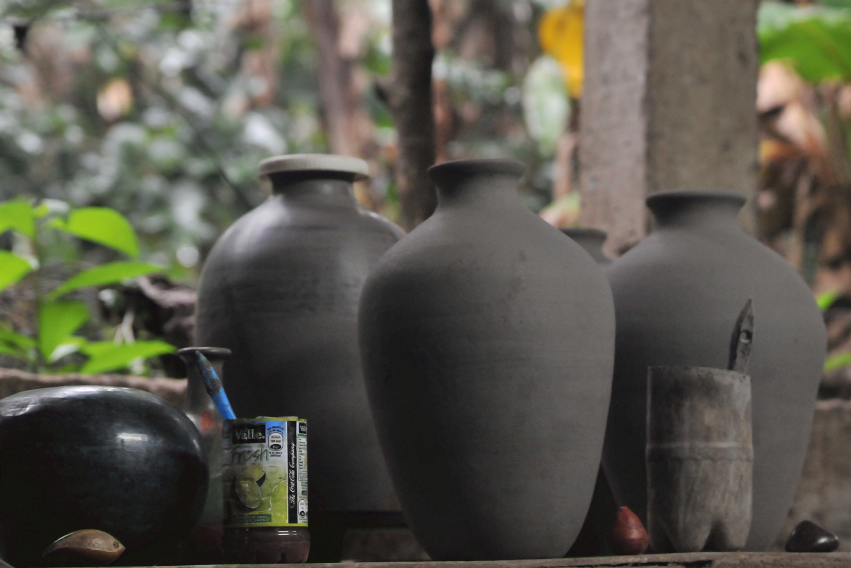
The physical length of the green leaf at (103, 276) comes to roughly 0.12 meters.
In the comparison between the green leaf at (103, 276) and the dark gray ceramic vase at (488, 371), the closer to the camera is the dark gray ceramic vase.
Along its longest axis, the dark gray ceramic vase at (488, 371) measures 0.31 meters.
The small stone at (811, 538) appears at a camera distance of 1.33 meters.
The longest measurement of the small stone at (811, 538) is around 0.04 meters.
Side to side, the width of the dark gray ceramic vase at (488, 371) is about 0.19 meters.
